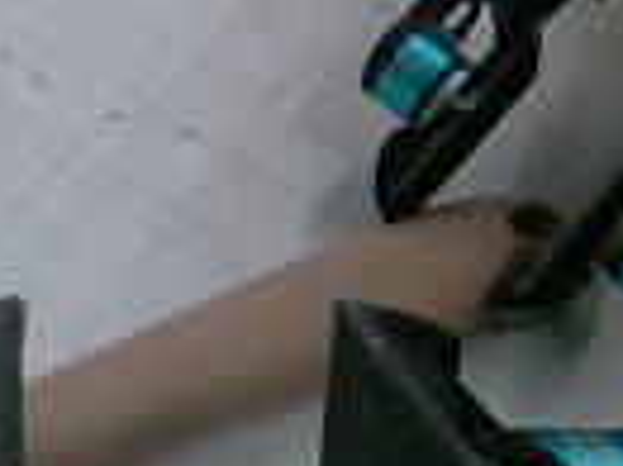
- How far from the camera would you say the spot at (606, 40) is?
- I'd say 28.3 cm.
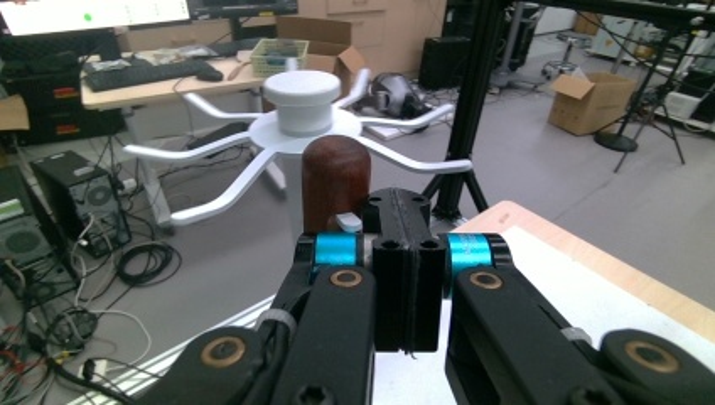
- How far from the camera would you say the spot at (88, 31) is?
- I'd say 132.7 cm.
